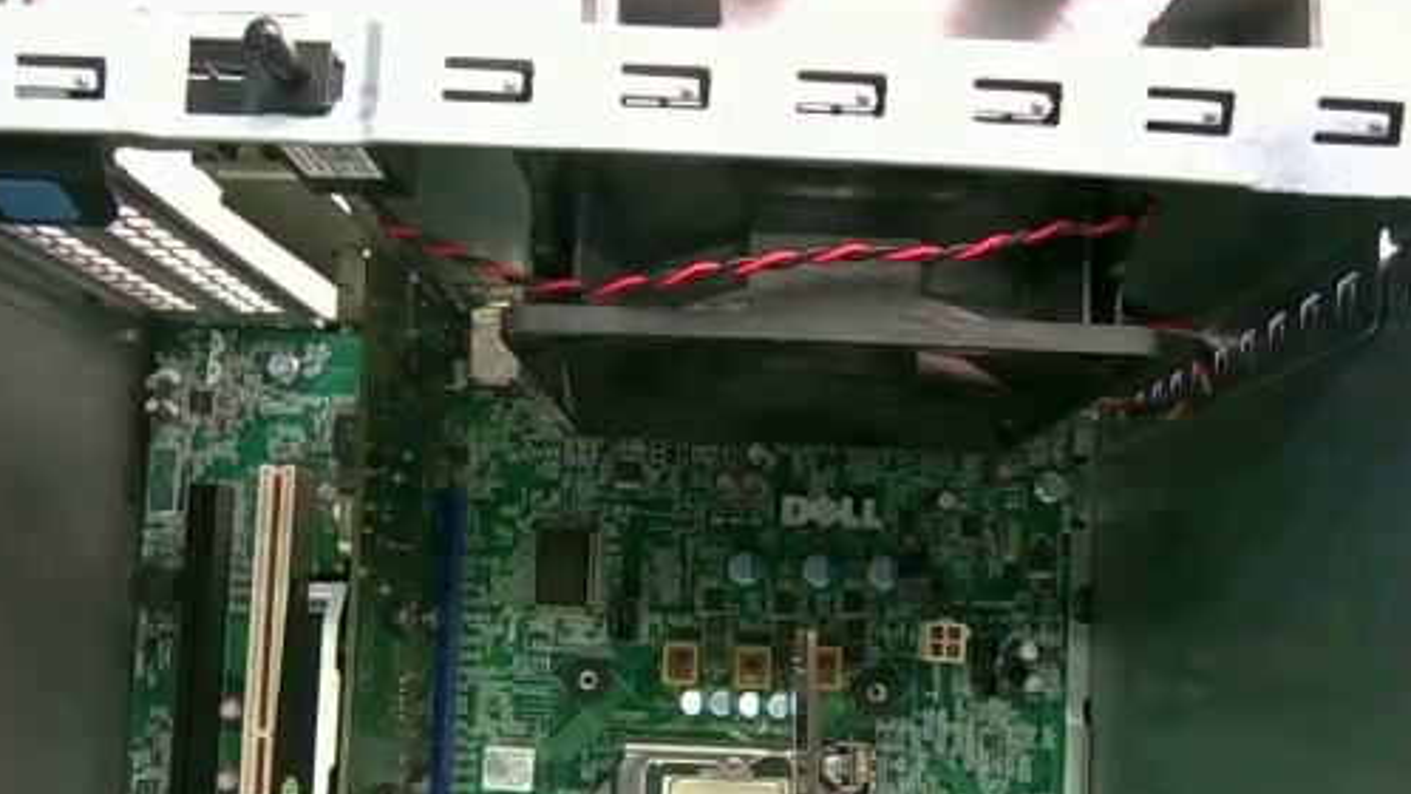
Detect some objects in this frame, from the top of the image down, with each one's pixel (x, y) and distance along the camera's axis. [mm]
1. red and black cable: [766, 262], 146 mm
2. black cooling fan: [913, 375], 184 mm

